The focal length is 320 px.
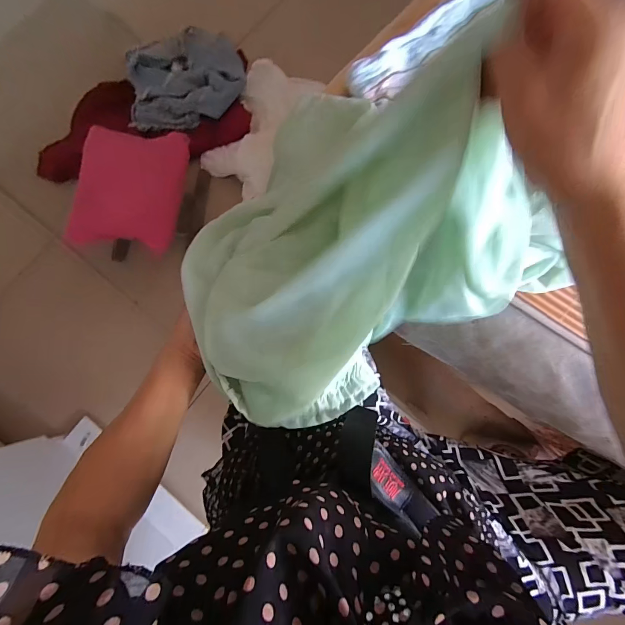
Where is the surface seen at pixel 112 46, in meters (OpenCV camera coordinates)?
(-0.644, -0.858, 1.043)

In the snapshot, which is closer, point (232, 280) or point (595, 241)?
point (595, 241)

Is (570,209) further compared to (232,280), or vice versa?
(232,280)

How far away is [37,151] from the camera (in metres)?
0.905

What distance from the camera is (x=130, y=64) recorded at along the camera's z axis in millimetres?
874

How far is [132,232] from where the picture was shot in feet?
2.508

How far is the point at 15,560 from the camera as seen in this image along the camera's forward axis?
129 millimetres

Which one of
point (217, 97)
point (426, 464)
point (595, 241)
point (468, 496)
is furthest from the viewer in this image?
point (217, 97)

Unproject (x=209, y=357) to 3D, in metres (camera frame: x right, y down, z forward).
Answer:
(-0.103, 0.045, 0.324)

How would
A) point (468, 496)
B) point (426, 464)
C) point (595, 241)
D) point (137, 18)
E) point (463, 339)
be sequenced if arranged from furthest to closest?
point (137, 18) > point (463, 339) > point (468, 496) > point (426, 464) > point (595, 241)

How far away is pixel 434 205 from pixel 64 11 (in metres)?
1.457

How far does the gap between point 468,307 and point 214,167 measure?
2.697 ft

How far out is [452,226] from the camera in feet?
0.967

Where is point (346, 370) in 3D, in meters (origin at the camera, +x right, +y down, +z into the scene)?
(0.038, 0.066, 0.371)

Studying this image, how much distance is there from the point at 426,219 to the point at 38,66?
1.247 meters

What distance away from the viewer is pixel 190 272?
1.111 ft

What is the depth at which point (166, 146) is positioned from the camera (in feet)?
2.410

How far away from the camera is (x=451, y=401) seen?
81.8 cm

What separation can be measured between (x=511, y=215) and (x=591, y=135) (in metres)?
0.144

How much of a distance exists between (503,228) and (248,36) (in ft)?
4.055

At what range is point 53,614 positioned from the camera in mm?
122

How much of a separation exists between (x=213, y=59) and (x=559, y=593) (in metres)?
1.278
